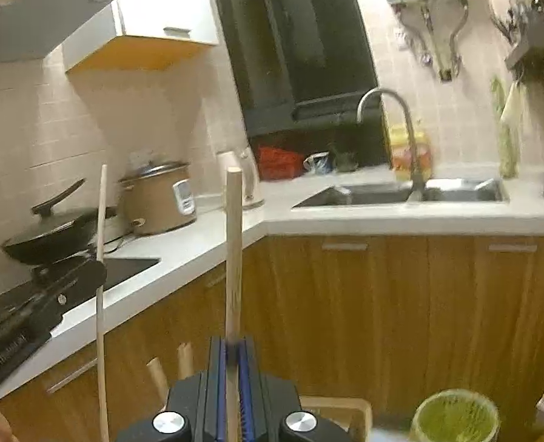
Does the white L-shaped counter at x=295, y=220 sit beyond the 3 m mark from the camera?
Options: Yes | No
No
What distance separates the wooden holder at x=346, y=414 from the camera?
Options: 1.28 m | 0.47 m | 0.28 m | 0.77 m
0.28 m
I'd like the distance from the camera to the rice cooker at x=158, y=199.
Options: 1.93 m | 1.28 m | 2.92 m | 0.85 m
1.28 m
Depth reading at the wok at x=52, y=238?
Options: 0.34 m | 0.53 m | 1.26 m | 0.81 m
0.81 m
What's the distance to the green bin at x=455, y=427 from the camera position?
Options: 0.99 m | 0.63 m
0.99 m
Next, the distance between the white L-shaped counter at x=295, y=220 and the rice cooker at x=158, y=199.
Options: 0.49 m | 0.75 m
0.49 m
